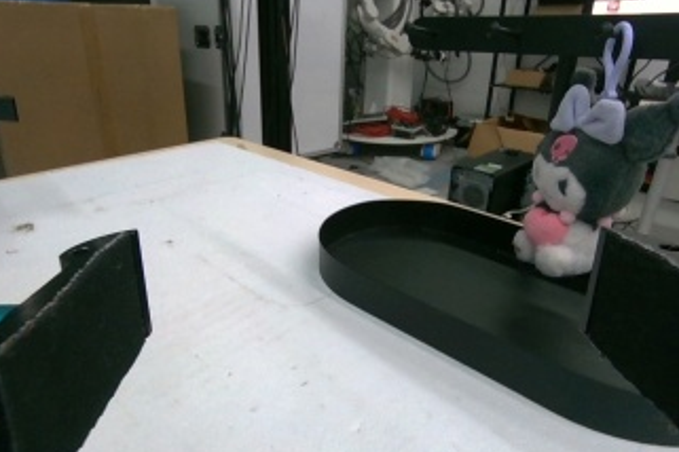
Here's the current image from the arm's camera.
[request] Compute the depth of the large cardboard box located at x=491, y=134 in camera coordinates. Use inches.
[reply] 107.6 in
